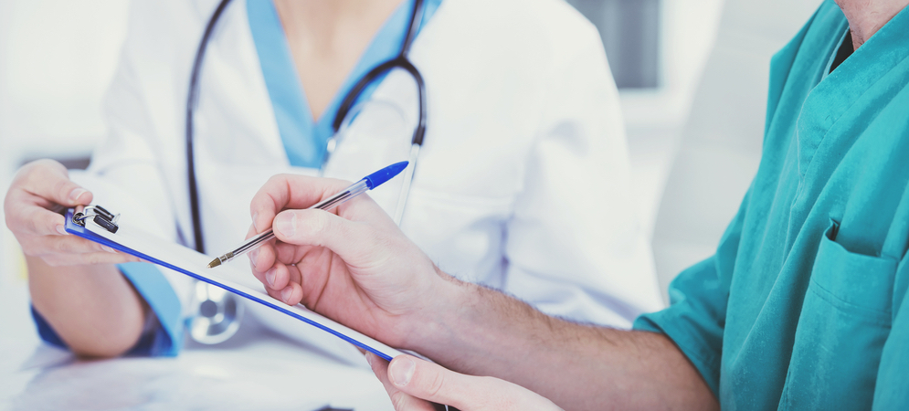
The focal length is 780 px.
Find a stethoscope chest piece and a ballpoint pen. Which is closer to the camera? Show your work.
Stethoscope chest piece: pixel (214, 314), depth ≈ 72.7 cm
Ballpoint pen: pixel (322, 205), depth ≈ 50.6 cm
Comparison: 50.6 < 72.7
Answer: ballpoint pen
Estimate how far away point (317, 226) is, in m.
0.462
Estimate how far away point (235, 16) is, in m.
0.793
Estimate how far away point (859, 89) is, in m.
0.457
